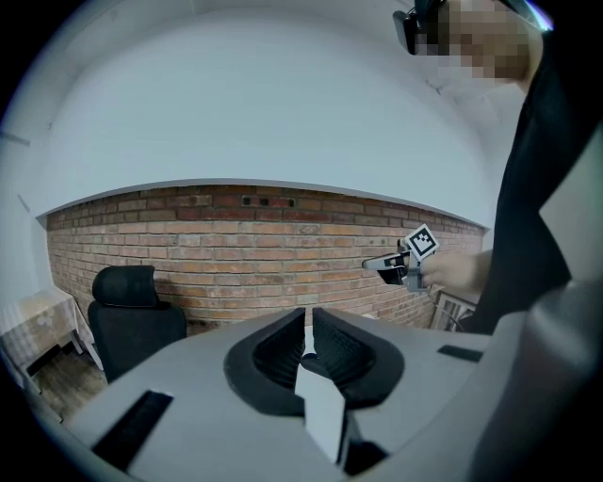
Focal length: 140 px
Give the pixel coordinates of the brick wall.
(236, 253)

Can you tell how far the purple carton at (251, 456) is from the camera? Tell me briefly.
No purple carton in view, so I can't say.

how far is pixel (356, 204) from pixel (302, 289) in real life
Use a full sentence.
The actual distance between pixel (302, 289) and pixel (356, 204) is close to 510 mm.

is pixel (203, 243) further away than 300 mm from cam
(yes/no)
Yes

